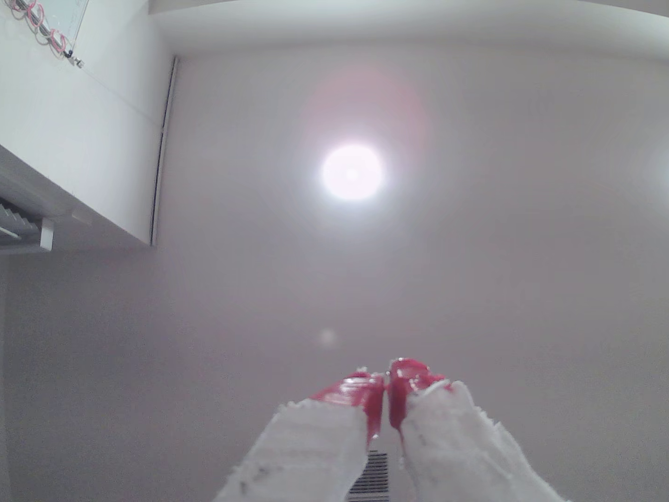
Depth reading at the spot at pixel (210, 87), in metres? Tell me briefly.
1.35m.
How far is the spot at pixel (529, 293) from me, looking through this camera, in metres? Answer in a sentence.
Its depth is about 1.15m.
what's the real distance the spot at pixel (285, 41) to the spot at pixel (511, 300)
Use metres. Answer in a sentence.
My estimate is 0.81m.
From the camera's point of view, is the spot at pixel (600, 263) more than 0.5m away? True or false?
true
Between the spot at pixel (600, 263) and the spot at pixel (529, 293), how far is it, in metres? Tell me briefly.
Roughly 0.19m in a straight line.
Measure how far the spot at pixel (559, 92) and the spot at pixel (234, 325) are from each other. Use metres. Answer in a sentence.
They're about 0.94m apart.
please estimate depth for the spot at pixel (559, 92)
Use metres. Answer in a sentence.
The depth is 1.25m.
What distance is the spot at pixel (234, 325) from the camera at, in metres? Answer in a sentence.
Its depth is about 1.21m.
